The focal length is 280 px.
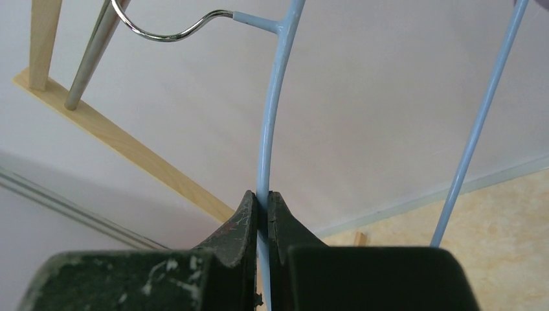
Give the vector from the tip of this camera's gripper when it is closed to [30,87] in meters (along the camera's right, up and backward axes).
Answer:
(-0.246, 0.092, -0.135)

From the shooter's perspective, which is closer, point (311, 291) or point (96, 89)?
point (311, 291)

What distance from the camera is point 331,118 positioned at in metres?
0.49

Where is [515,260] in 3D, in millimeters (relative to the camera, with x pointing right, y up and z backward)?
(360, -155, -414)

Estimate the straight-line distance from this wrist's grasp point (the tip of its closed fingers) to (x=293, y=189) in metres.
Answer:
0.49

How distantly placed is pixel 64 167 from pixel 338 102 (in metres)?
0.66

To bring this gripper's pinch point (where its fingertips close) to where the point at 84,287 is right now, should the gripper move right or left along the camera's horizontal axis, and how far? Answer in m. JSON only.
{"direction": "left", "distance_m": 0.017}

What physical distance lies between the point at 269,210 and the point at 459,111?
0.46 m

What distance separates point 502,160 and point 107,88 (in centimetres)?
71.6

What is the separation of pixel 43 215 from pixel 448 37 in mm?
968

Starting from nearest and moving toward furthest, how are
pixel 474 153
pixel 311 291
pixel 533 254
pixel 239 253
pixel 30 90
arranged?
1. pixel 311 291
2. pixel 239 253
3. pixel 30 90
4. pixel 533 254
5. pixel 474 153

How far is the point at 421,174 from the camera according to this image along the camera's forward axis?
21.69 inches

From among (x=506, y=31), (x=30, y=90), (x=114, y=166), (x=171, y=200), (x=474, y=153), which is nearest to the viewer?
(x=30, y=90)

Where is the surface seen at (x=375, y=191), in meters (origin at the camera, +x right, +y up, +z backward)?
(0.218, -0.073, -0.604)

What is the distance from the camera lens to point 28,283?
657mm

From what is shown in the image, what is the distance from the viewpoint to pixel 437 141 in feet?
1.61

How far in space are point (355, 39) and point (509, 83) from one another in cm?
23.8

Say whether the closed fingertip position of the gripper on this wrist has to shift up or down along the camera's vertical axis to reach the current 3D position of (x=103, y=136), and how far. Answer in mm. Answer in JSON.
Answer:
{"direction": "up", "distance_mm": 44}

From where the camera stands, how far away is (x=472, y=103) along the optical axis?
43.3 cm

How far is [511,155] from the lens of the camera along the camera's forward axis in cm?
48.6

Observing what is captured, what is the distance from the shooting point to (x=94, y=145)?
0.60 meters

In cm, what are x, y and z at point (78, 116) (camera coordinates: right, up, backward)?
(-21.1, 4.3, -29.7)

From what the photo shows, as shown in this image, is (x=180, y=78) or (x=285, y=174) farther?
(x=285, y=174)

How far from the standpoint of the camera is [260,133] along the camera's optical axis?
534 mm

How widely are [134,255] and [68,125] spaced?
676 mm

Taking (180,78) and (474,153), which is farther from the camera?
(474,153)

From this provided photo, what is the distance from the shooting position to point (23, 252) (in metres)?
0.67
